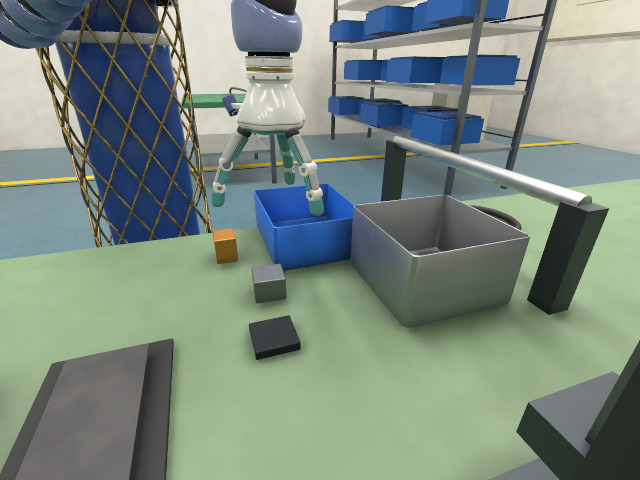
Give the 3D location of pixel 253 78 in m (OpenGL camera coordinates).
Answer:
(-0.081, 0.197, -0.415)

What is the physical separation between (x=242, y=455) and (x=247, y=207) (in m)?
2.865

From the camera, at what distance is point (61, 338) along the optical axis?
46.9 centimetres

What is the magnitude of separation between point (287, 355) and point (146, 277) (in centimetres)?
32.5

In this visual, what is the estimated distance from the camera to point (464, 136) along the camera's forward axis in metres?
3.166

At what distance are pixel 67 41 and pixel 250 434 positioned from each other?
3.964 ft

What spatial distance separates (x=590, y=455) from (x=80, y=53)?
1.362m

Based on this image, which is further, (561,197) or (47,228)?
(47,228)

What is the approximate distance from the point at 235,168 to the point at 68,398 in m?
4.180

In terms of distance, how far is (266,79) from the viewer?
41.2 cm

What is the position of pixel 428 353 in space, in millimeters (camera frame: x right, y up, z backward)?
(143, -150, -449)

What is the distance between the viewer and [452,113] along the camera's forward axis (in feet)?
10.960

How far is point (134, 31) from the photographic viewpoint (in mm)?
1036

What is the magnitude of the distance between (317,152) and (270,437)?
16.705ft

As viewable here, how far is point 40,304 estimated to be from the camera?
53.6 centimetres

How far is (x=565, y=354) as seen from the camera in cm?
44.9

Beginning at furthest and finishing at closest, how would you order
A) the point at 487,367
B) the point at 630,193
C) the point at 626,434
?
the point at 630,193 > the point at 487,367 > the point at 626,434

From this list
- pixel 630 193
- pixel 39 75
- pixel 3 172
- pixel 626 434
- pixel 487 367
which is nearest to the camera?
pixel 626 434

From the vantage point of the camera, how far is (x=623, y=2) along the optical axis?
5119 millimetres

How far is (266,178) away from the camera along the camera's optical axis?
392.4 cm

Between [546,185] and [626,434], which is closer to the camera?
[626,434]

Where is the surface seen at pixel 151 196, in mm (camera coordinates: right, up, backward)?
(-595, 154, -1201)

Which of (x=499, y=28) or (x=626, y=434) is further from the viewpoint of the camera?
(x=499, y=28)
